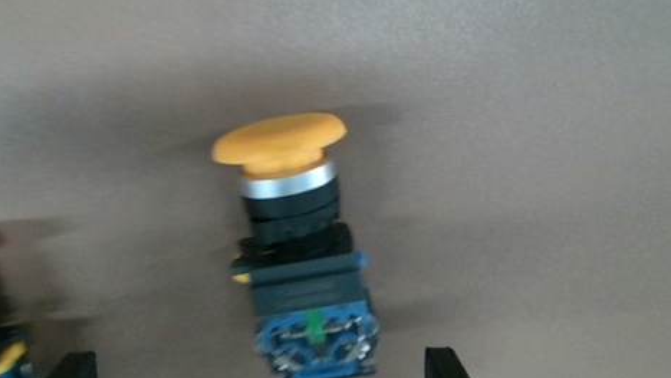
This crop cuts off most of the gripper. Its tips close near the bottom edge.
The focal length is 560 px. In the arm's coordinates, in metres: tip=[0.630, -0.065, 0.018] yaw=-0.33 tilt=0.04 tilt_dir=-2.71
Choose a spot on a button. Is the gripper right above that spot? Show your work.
Button: pixel (292, 242)
Spot straight below the gripper: (262, 351)
Offset right in the image ≈ 0.010 m
Offset up in the image ≈ 0.034 m
Image right, in the arm's axes = (cos(yaw), sin(yaw)) = (cos(-0.33), sin(-0.33)) = (0.946, -0.324)
Image up, in the arm's axes = (-sin(yaw), cos(yaw)) = (0.324, 0.946)
Move = offset right × image right + offset up × image up = 0.010 × (0.946, -0.324) + 0.034 × (0.324, 0.946) = (0.020, 0.029) m
Target = tip + move = (0.630, -0.065) + (0.020, 0.029) = (0.650, -0.036) m
Distance to move = √(0.020² + 0.029²) = 0.035 m
Lined up (within 0.02 m)? 0.035 ≥ 0.02, so no
